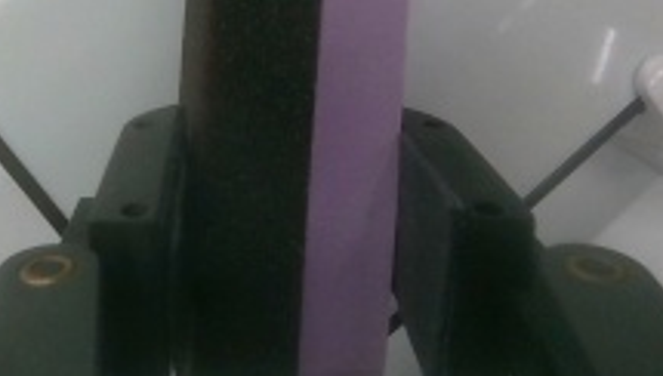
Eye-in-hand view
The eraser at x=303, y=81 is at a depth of 0.087 metres.
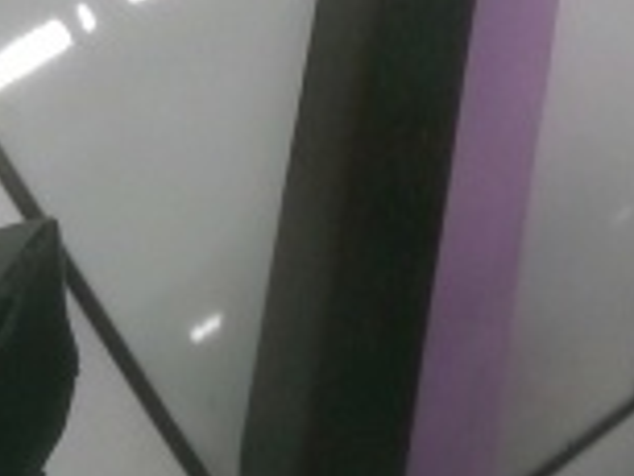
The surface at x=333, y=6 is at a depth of 0.156 metres.
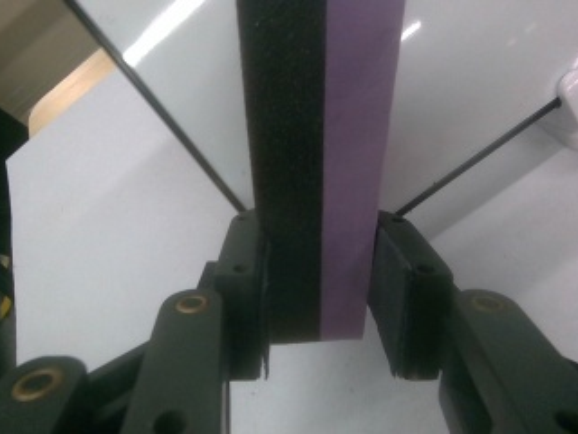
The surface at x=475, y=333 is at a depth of 0.061 metres.
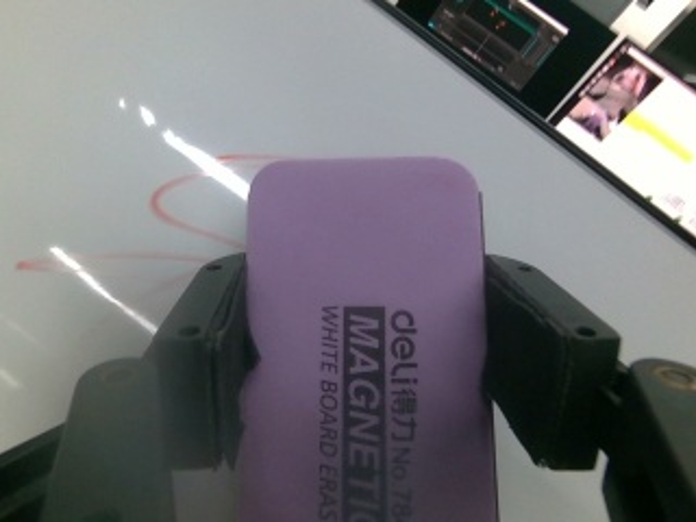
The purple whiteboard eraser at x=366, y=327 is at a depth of 0.088 metres.
